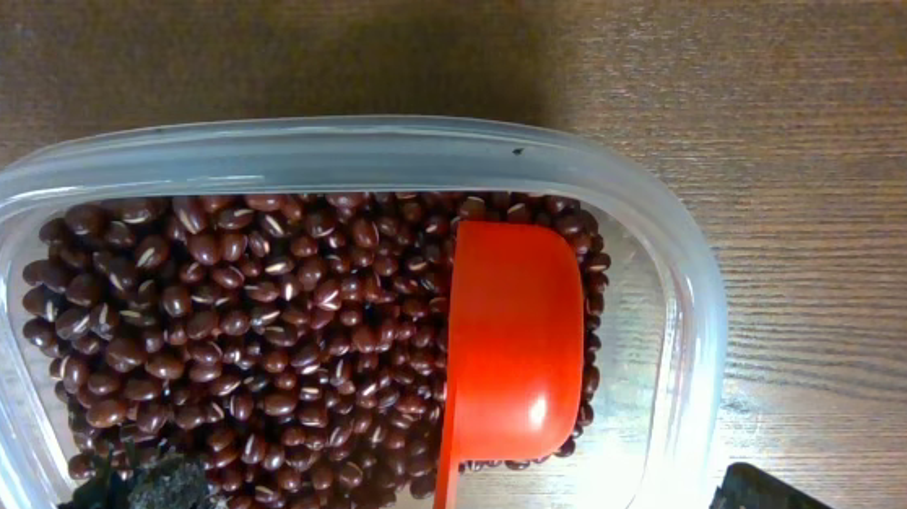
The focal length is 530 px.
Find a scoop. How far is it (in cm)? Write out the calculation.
Pixel: (517, 303)
Endpoints: (445, 402), (576, 414)
Apparent size = sqrt((576 - 445)^2 + (414 - 402)^2) = 132 px
Actual size: about 2.9 cm
Distance = focal length * actual size / apparent size = 530 * 2.9 / 132 = 11.6 cm
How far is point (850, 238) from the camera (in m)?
0.172
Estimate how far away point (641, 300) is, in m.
0.181
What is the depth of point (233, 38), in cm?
15.1
